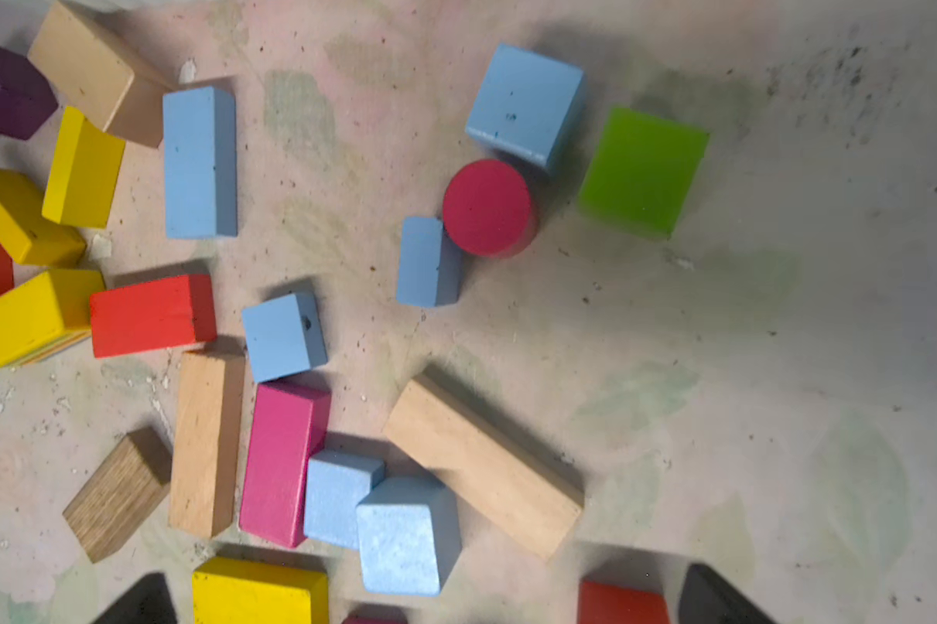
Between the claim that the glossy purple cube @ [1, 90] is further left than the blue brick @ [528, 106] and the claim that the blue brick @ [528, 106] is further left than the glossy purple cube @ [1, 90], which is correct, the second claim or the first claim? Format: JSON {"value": "the first claim"}
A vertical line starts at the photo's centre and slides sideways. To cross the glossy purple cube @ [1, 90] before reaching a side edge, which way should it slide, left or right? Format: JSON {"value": "left"}
